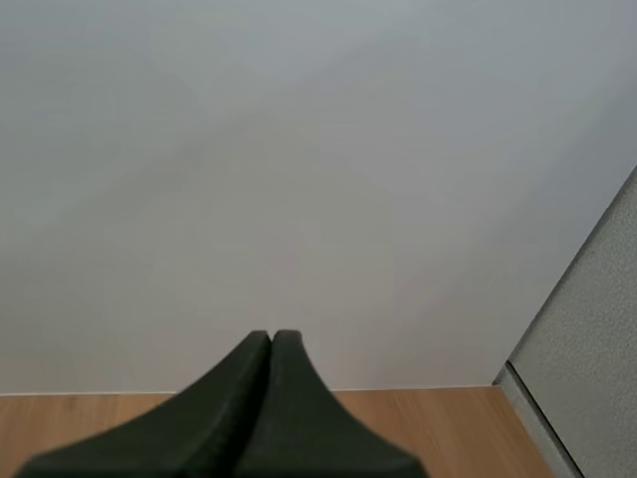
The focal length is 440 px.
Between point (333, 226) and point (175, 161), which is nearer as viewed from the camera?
point (175, 161)

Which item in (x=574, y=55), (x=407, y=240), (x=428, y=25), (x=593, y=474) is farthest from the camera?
(x=593, y=474)

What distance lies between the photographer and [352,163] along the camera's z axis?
0.366 metres

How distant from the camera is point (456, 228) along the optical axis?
427mm

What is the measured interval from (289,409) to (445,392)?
571 millimetres

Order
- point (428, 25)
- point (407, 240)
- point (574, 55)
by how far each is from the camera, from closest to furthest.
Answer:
point (428, 25)
point (574, 55)
point (407, 240)

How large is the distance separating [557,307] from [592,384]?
90 mm

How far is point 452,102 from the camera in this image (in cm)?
34.5

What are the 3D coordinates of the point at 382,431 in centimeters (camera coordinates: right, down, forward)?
(7.6, 22.8, 52.2)

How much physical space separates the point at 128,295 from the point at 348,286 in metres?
0.216

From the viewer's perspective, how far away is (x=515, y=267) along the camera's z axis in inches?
18.69

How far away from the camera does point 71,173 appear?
33.8cm

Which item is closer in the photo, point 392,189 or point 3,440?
point 392,189

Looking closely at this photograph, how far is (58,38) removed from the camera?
280mm

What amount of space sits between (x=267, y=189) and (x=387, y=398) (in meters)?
0.341

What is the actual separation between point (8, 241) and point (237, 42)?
25.6 cm

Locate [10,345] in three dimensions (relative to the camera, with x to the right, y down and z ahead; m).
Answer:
(-0.308, 0.106, 0.440)

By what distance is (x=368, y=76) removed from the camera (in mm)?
323

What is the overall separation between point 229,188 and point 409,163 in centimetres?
15.4

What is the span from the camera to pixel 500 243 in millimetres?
449

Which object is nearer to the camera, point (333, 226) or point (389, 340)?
point (333, 226)

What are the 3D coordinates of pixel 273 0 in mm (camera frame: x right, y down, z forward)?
(-29, -157, 284)

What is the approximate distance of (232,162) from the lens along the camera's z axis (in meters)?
0.350
